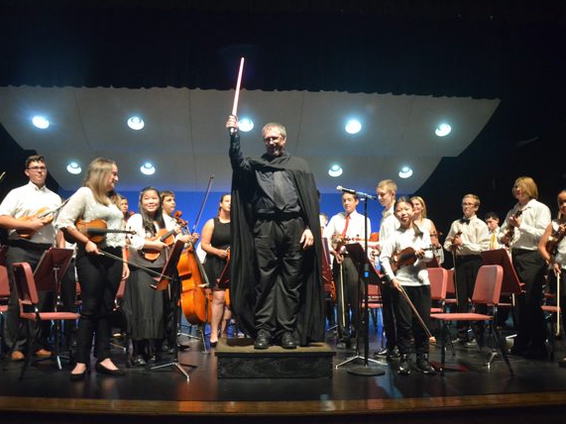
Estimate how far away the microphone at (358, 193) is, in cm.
403.5
